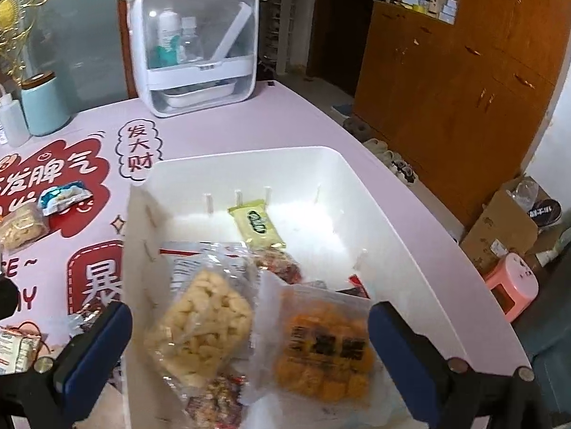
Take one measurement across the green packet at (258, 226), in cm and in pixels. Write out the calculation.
Actual size ≈ 3.9 cm
Edges: (241, 235), (270, 221)
Size in the image = √((270 − 241)² + (235 − 221)²) = 32 px
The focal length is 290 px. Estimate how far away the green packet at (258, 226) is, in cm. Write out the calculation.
Depth = focal length × actual size / size in the image = 290 × 3.9 / 32 = 35.3 cm
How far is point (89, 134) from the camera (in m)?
0.508
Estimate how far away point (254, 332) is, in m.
0.202
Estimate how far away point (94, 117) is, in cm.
55.9
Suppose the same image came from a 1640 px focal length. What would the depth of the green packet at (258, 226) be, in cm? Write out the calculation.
Depth = focal length × actual size / size in the image = 1640 × 3.9 / 32 = 199.9 cm
